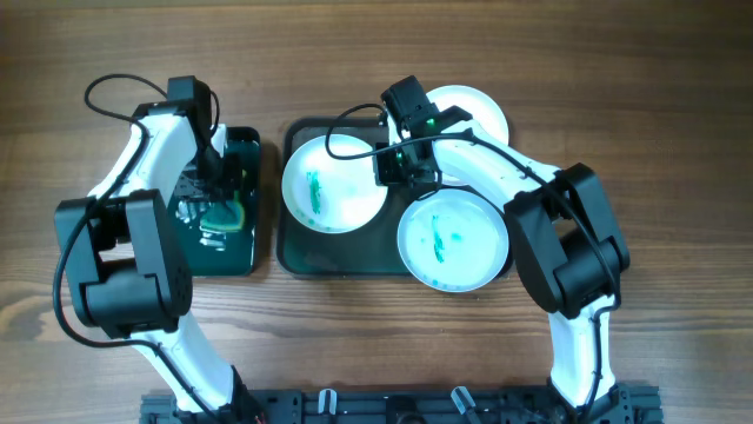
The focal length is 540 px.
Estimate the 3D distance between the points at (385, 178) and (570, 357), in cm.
37.7
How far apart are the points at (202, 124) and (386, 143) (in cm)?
28.9
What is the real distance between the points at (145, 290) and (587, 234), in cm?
42.5
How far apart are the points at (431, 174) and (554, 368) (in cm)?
34.9
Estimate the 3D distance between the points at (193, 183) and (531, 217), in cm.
51.5
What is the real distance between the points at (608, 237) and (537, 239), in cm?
7.6
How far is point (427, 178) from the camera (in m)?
0.867
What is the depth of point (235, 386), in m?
0.698
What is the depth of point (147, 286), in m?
0.489
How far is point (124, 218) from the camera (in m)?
0.510
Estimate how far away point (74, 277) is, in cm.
48.4
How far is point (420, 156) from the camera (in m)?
0.695
